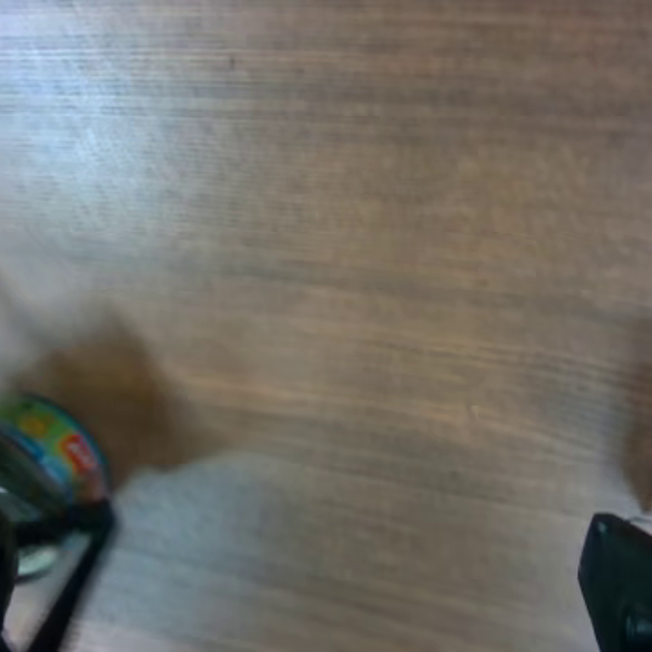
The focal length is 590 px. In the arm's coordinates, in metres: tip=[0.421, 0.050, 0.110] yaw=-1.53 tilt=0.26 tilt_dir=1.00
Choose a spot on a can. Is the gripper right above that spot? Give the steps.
Can: pixel (11, 460)
Where the gripper would land: (372, 331)
Gap right in the image ≈ -0.128 m
Gap up in the image ≈ -0.050 m
Image right, in the arm's axes = (cos(yaw), sin(yaw)) = (cos(-1.53), sin(-1.53)) = (0.041, -0.999)
Image up, in the arm's axes = (-sin(yaw), cos(yaw)) = (0.999, 0.041)
Move = gap right · image right + gap up · image up = -0.128 · (0.041, -0.999) + (-0.050) · (0.999, 0.041) = (-0.055, 0.126) m
Target = tip + move = (0.421, 0.050) + (-0.055, 0.126) = (0.366, 0.176) m
Length of the move = √((-0.055)² + 0.126²) = 0.137 m
Lined up (within 0.02 m)? 0.137 ≥ 0.02, so no
